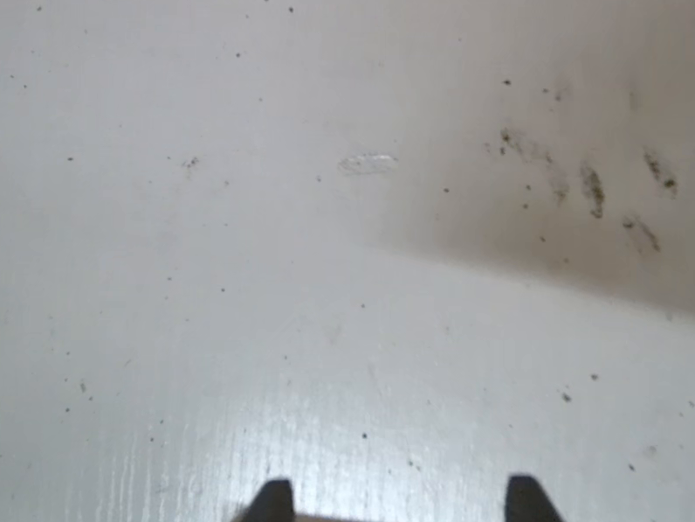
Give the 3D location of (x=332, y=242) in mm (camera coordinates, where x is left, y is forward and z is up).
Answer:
(3, 148, 5)

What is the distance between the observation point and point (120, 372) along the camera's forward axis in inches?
6.77

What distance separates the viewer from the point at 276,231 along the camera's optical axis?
15.2cm

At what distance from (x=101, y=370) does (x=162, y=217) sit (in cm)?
4.6

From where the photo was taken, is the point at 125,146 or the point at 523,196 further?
the point at 125,146

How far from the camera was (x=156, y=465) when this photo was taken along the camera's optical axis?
0.573 feet

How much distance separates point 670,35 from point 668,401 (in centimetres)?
7.7

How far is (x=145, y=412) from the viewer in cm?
17.2

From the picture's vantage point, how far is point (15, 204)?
0.562 ft

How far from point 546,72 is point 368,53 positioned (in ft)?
0.138

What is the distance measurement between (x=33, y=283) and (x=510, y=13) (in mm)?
146

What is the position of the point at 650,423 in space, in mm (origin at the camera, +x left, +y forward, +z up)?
(-71, 137, -34)

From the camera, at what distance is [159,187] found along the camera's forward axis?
0.158m

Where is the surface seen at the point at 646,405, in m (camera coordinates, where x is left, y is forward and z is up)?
(-0.070, 0.136, -0.030)

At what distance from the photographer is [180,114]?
0.501ft

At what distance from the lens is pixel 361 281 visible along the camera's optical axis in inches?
5.84

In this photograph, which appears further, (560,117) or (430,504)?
(430,504)

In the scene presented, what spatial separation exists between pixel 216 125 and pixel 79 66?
42 mm

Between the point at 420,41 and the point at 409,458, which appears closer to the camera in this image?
the point at 420,41

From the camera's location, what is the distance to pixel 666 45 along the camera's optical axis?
120mm

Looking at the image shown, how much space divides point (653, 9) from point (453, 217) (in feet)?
0.202
